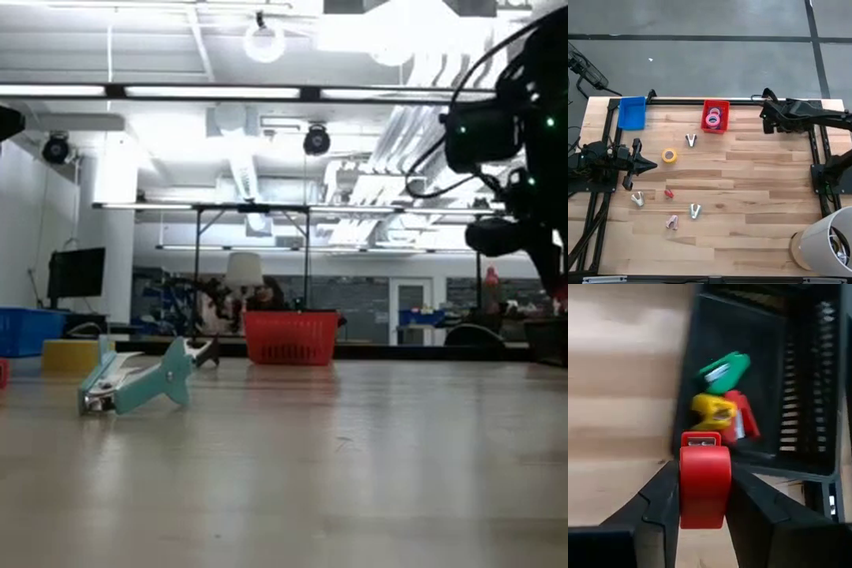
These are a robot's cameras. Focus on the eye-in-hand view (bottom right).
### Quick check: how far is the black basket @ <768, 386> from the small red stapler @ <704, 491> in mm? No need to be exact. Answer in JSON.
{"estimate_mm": 157}

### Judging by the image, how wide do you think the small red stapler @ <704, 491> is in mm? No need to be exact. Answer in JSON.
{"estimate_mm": 18}

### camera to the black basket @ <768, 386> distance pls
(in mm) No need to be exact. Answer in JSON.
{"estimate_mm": 216}

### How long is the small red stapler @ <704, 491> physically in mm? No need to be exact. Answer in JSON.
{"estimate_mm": 37}

